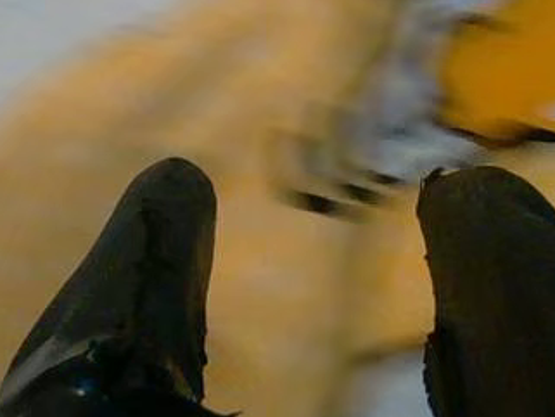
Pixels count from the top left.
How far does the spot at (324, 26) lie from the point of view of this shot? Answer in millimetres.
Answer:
263
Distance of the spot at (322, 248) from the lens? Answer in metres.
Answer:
0.240
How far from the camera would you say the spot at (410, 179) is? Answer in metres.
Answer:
0.273
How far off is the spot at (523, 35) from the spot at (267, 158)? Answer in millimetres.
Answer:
140
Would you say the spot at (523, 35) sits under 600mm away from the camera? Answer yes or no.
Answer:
Yes
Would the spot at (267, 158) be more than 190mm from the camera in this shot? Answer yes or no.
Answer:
Yes
